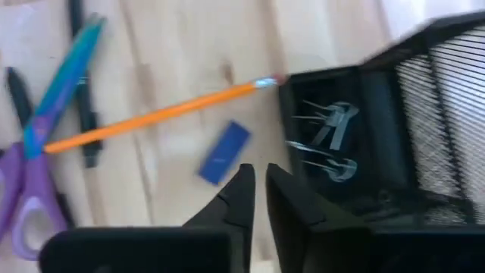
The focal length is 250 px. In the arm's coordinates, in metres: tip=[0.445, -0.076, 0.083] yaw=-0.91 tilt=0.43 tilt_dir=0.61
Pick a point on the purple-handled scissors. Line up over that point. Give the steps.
Purple-handled scissors: at (38, 152)
Spot straight below the gripper: (251, 167)
Error right in the image ≈ -0.158 m
Error up in the image ≈ 0.012 m
Image right, in the arm's axes = (cos(yaw), sin(yaw)) = (cos(-0.91), sin(-0.91)) = (0.614, -0.790)
Image up, in the arm's axes = (-sin(yaw), cos(yaw)) = (0.790, 0.614)
Move = error right · image right + error up · image up = -0.158 · (0.614, -0.790) + 0.012 · (0.790, 0.614) = (-0.088, 0.132) m
Goal = tip + move = (0.445, -0.076) + (-0.088, 0.132) = (0.357, 0.056) m
Distance to move = √((-0.088)² + 0.132²) = 0.159 m
Lined up already (within 0.02 m)? 0.159 ≥ 0.02, so no
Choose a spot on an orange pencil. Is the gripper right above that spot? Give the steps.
Orange pencil: at (151, 117)
Spot straight below the gripper: (251, 167)
Error right in the image ≈ -0.081 m
Error up in the image ≈ 0.039 m
Image right, in the arm's axes = (cos(yaw), sin(yaw)) = (cos(-0.91), sin(-0.91)) = (0.614, -0.790)
Image up, in the arm's axes = (-sin(yaw), cos(yaw)) = (0.790, 0.614)
Move = error right · image right + error up · image up = -0.081 · (0.614, -0.790) + 0.039 · (0.790, 0.614) = (-0.019, 0.088) m
Goal = tip + move = (0.445, -0.076) + (-0.019, 0.088) = (0.426, 0.012) m
Distance to move = √((-0.019)² + 0.088²) = 0.090 m
Lined up (within 0.02 m)? 0.090 ≥ 0.02, so no
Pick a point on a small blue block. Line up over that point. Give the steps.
Small blue block: at (223, 152)
Spot straight below the gripper: (251, 167)
Error right in the image ≈ -0.024 m
Error up in the image ≈ 0.012 m
Image right, in the arm's axes = (cos(yaw), sin(yaw)) = (cos(-0.91), sin(-0.91)) = (0.614, -0.790)
Image up, in the arm's axes = (-sin(yaw), cos(yaw)) = (0.790, 0.614)
Move = error right · image right + error up · image up = -0.024 · (0.614, -0.790) + 0.012 · (0.790, 0.614) = (-0.005, 0.026) m
Goal = tip + move = (0.445, -0.076) + (-0.005, 0.026) = (0.440, -0.050) m
Distance to move = √((-0.005)² + 0.026²) = 0.026 m
Lined up already (within 0.02 m)? 0.026 ≥ 0.02, so no
